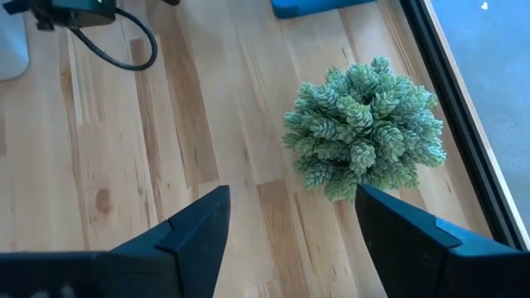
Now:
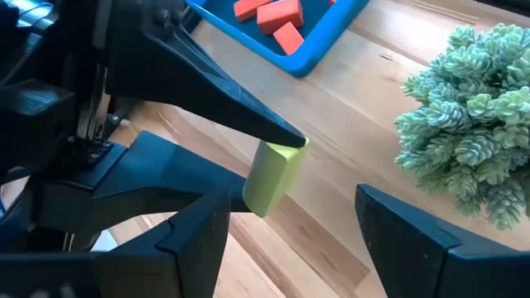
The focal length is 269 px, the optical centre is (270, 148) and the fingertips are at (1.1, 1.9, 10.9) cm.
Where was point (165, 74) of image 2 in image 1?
out of view
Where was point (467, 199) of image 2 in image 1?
[302, 161]
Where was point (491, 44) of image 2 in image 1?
[384, 77]
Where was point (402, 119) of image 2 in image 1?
[305, 85]
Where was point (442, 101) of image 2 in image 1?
[331, 87]
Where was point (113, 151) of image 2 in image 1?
out of view
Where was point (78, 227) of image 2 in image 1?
out of view
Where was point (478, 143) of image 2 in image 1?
[326, 124]
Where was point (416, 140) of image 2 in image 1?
[304, 106]
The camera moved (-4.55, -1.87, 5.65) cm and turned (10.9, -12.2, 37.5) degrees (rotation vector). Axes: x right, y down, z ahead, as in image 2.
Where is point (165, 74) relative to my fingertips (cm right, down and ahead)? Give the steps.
Match in image 1: out of view, so can't triangulate
Depth ≈ 8.7 cm
Right of the camera = (x - centre x) · depth / focal length = (165 - 270) · 8.7 / 269 = -3.4 cm
Down from the camera = (y - centre y) · depth / focal length = (74 - 148) · 8.7 / 269 = -2.4 cm
Offset = (right, down, depth) - fingertips = (-3.4, -2.4, 8.7) - (1.1, 1.9, 10.9) = (-4.5, -4.3, -2.2) cm
Is that point where the fingertips would close? no
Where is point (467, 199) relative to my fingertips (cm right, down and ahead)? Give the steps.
Match in image 1: (302, 161)
Lens distortion: small
With the camera's turn undone = (302, 161) rotated by (-10.9, 12.2, -37.5) degrees = (378, 169)
Disparity in x = 378 - 467 = -89 px
Pixels from centre = 378 - 270 = 108 px
Depth = (focal length · move right - pixels from centre · move ahead) / disparity = (269 · (-4.55) - 108 · 5.65) / (-89) = (-1223.95 - 610.2) / (-89) = -1834.15 / (-89) = 20.6 cm
Right of the camera ≈ 15.3 cm
Down from the camera ≈ 4.0 cm
Offset = (right, down, depth) - fingertips = (15.3, 4.0, 20.6) - (1.1, 1.9, 10.9) = (14.2, 2.1, 9.7) cm
Is that point where the fingertips would close? no
